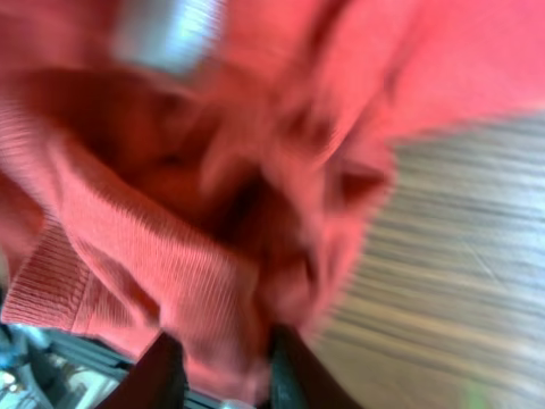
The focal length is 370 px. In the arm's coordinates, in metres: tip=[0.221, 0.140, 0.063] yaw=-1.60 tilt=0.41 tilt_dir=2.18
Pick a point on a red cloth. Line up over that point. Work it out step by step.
Red cloth: pixel (108, 143)
Spot straight below the gripper: (280, 221)
Error right in the image: about -0.072 m
Error up in the image: about 0.015 m
Image right, in the arm's axes = (cos(yaw), sin(yaw)) = (cos(-1.60), sin(-1.60)) = (-0.029, -1.000)
Image up, in the arm's axes = (-sin(yaw), cos(yaw)) = (1.000, -0.029)
Move = error right * image right + error up * image up = -0.072 * (-0.029, -1.000) + 0.015 * (1.000, -0.029) = (0.017, 0.072) m
New position = tip + move = (0.221, 0.140) + (0.017, 0.072) = (0.238, 0.212) m
Length of the move = sqrt(0.017^2 + 0.072^2) = 0.074 m
Lined up already (within 0.02 m)? 0.074 >= 0.02, so no
